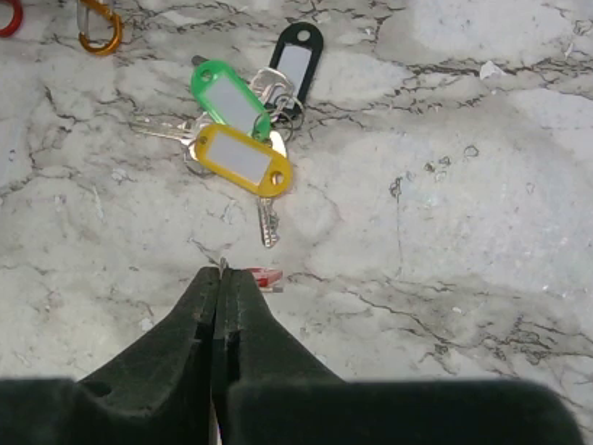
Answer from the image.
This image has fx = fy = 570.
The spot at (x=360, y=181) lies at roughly 26.0 cm from the camera.
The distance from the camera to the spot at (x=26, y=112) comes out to 28.2 cm.
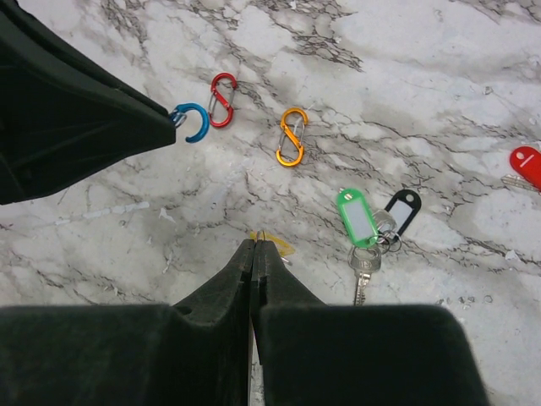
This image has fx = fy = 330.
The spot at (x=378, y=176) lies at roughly 26.9 cm from the camera.
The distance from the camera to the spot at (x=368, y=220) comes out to 25.9 cm.
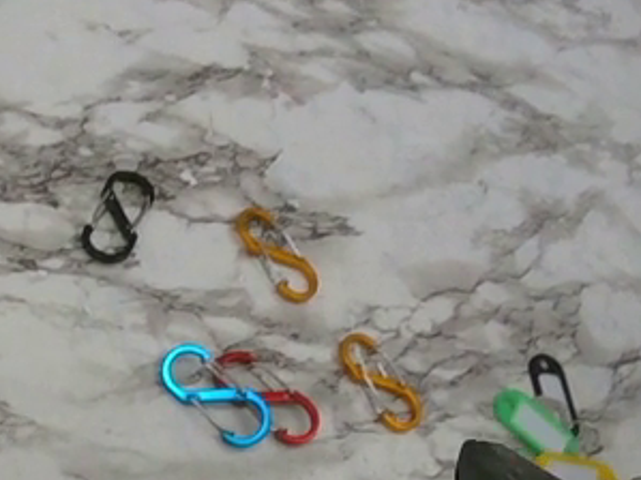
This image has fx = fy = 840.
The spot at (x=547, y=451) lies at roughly 40.6 cm from the camera.
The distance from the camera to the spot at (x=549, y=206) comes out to 51.9 cm.
